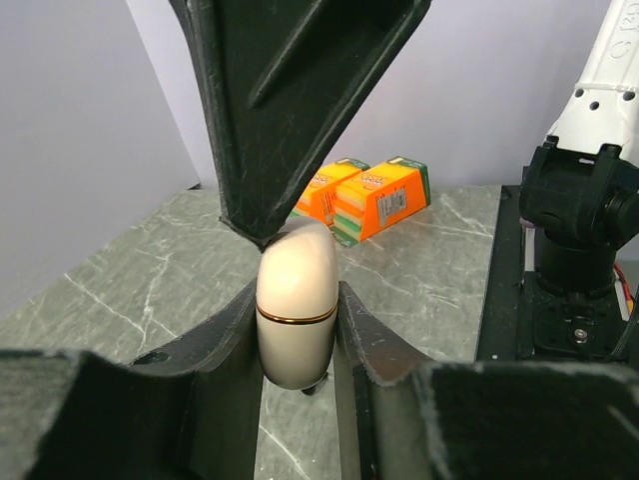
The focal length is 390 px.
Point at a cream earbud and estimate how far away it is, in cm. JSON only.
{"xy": [298, 285], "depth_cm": 10.4}
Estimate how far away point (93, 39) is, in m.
0.709
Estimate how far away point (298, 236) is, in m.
0.117
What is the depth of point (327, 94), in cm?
10.6
